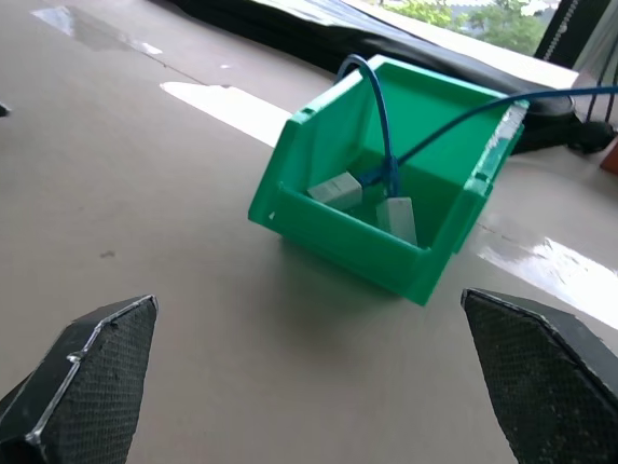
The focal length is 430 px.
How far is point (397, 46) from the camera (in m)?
0.528
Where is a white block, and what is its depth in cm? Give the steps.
Location: (396, 210)
Edge pixels: (378, 223), (413, 220)
Size in the image = √((413 − 378)² + (223 − 220)²) = 35 px
Physical size ≈ 2.4 cm
Distance from the camera = focal length × physical size ÷ size in the image = 430 × 2.4 ÷ 35 = 29.5 cm
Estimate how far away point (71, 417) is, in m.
0.063
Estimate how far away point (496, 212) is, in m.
0.348
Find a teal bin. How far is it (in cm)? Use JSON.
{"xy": [333, 137], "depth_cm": 29.6}
